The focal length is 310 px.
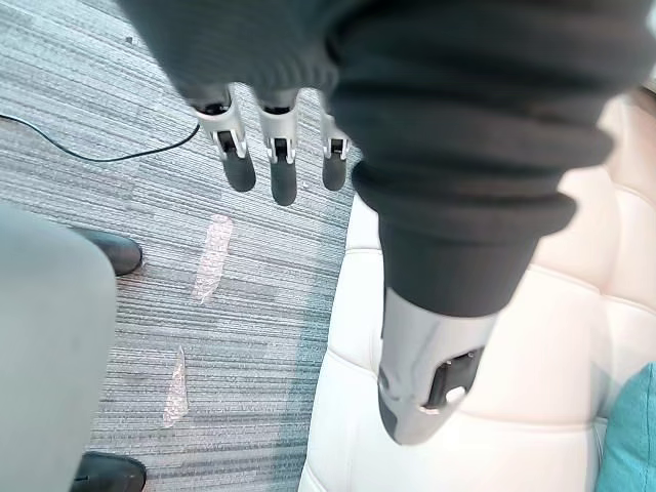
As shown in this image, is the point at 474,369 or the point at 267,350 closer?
the point at 474,369

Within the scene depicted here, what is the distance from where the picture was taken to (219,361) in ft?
1.916

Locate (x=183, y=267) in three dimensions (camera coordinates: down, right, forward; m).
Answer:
(0.023, -0.279, 0.571)

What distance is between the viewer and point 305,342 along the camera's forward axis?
0.665m

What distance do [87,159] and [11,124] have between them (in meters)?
0.107

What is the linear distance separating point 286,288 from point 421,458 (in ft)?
1.290

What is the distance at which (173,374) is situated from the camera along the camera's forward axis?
21.68 inches

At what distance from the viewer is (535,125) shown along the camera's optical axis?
0.051 meters

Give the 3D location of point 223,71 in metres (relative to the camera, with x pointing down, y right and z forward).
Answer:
(-0.043, -0.026, 0.073)

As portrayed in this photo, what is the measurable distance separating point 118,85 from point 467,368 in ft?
2.273

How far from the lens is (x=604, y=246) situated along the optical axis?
1.402ft

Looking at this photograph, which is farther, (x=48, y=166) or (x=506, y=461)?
(x=48, y=166)

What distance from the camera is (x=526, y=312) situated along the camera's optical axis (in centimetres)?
35.9

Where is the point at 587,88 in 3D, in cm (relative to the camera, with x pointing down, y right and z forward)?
(-2.6, 4.0, 4.8)

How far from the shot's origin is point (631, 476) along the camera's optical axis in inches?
14.90

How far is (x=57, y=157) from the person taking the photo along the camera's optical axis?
19.75 inches

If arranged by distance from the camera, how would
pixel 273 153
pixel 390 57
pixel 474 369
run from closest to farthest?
pixel 390 57
pixel 474 369
pixel 273 153

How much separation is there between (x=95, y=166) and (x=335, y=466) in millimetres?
618

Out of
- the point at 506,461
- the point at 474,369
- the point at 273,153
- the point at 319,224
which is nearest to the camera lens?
the point at 474,369

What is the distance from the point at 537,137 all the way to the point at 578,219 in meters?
0.453

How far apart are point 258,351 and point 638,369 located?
624 millimetres

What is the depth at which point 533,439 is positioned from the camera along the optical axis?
0.346 meters

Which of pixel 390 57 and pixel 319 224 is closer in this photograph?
pixel 390 57
